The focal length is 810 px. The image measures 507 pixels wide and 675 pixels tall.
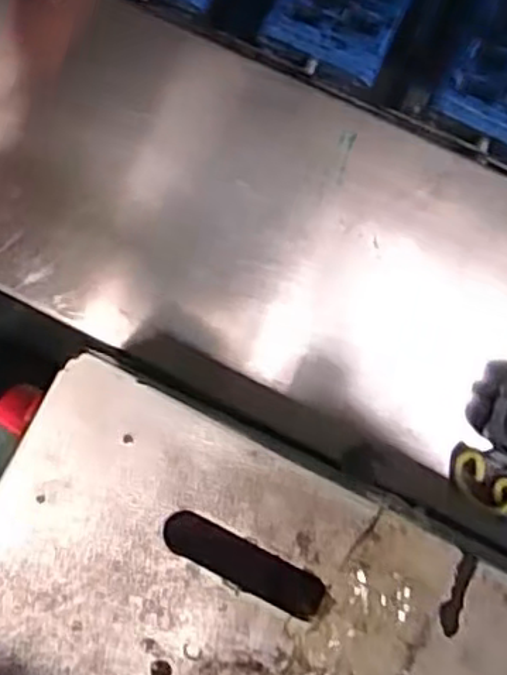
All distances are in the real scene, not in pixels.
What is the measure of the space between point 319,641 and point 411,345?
0.226 metres

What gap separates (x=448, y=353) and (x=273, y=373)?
11.8 cm

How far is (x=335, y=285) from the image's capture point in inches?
21.92

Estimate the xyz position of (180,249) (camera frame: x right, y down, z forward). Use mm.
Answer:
(-51, -62, 554)

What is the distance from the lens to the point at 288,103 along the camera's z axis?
55.2 centimetres

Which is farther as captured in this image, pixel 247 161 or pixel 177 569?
pixel 247 161

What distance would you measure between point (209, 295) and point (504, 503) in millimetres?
222

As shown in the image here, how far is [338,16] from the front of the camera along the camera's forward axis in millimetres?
594

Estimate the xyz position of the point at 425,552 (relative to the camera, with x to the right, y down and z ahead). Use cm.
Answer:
(7.7, 9.5, 40.1)

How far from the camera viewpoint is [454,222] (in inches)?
22.23

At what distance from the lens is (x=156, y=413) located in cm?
39.4

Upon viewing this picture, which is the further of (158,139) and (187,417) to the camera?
(158,139)

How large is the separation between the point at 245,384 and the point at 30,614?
0.218 m

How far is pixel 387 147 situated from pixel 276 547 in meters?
0.293

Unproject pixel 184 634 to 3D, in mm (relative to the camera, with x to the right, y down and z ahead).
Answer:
(-33, 131, 391)

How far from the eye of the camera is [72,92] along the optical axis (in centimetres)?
55.0

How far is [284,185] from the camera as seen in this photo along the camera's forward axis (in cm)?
55.2

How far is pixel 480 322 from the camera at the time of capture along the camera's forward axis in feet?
1.855

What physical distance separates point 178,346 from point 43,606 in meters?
0.209

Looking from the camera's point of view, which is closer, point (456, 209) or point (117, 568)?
point (117, 568)

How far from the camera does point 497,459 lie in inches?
21.72
